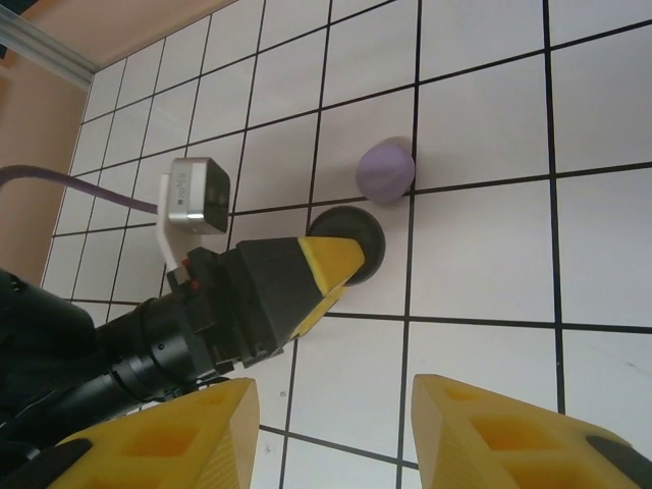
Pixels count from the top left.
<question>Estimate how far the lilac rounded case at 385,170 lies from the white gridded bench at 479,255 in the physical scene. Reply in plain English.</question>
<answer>Estimated: 0.097m.</answer>
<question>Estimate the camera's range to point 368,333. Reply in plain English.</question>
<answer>I'd say 0.315m.</answer>
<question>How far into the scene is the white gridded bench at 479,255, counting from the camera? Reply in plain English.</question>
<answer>I'd say 0.285m.</answer>
